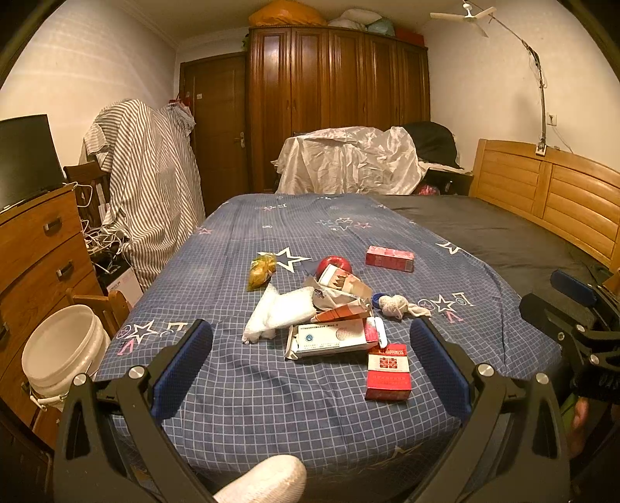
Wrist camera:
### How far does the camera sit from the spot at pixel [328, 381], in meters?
It's roughly 0.277 m from the lens.

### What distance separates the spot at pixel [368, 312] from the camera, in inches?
Estimated at 13.5 in.

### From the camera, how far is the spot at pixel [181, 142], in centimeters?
Around 176.4 cm.

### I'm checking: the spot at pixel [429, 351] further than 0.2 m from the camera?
No

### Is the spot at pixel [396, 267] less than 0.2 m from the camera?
No

